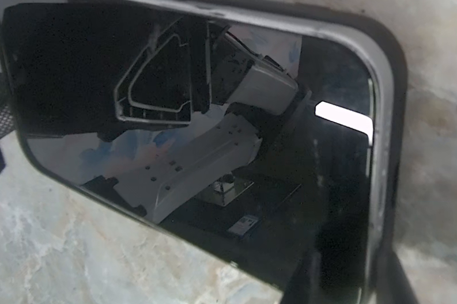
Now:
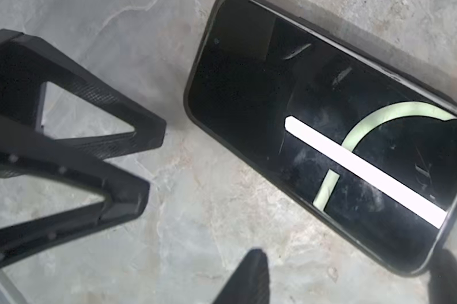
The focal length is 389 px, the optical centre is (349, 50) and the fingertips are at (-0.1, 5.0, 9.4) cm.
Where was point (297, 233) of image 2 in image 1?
[223, 268]
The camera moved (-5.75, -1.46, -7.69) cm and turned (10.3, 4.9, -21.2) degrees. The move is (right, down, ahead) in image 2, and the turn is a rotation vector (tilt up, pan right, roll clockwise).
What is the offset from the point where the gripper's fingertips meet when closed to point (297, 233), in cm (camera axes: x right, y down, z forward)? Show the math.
Match in image 1: (223, 268)
Lens distortion: small
With the camera's turn undone = (223, 268) rotated by (-10.3, -4.9, 21.2) degrees = (71, 301)
Parallax in x = 71 - 297 = -226 px
Pixels from centre = 71 - 349 = -278 px
Depth = (focal length × move right - pixels from centre × move ahead) / parallax = (389 × (-5.75) - (-278) × (-7.69)) / (-226) = (-2236.75 - 2137.82) / (-226) = -4374.57 / (-226) = 19.4 cm
Right of the camera ≈ -2.5 cm
Down from the camera ≈ 8.6 cm
Offset = (right, down, depth) - fingertips = (-2.5, 8.6, 19.4) - (-0.1, 5.0, 9.4) = (-2.4, 3.6, 10.0) cm
If I closed now, would that point be between the fingertips? no
